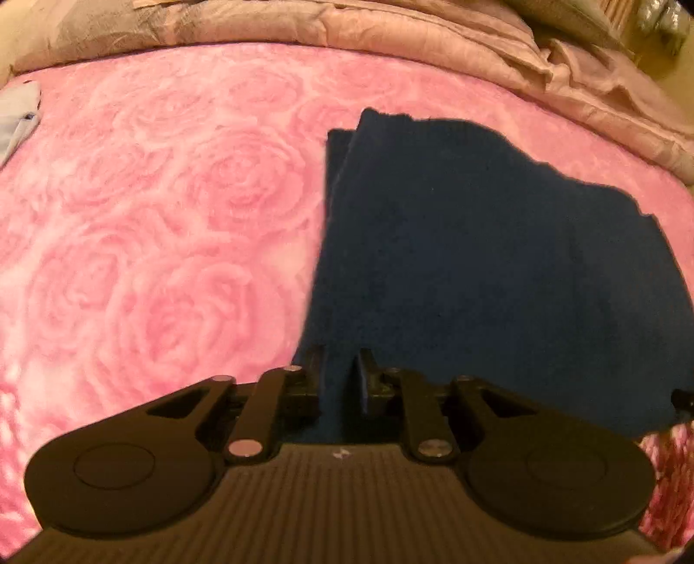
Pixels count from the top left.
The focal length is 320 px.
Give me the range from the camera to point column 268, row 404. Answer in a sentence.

It's roughly 0.077 m from the lens.

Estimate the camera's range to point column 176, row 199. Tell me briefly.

0.220 m from the camera.

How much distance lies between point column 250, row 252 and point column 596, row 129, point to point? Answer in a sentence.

It comes to 0.712 m.

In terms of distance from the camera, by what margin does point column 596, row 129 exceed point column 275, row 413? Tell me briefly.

By about 0.389 m.

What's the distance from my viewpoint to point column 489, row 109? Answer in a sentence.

That's 0.389 m.

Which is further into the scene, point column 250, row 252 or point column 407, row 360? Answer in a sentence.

Point column 250, row 252 lies farther out.

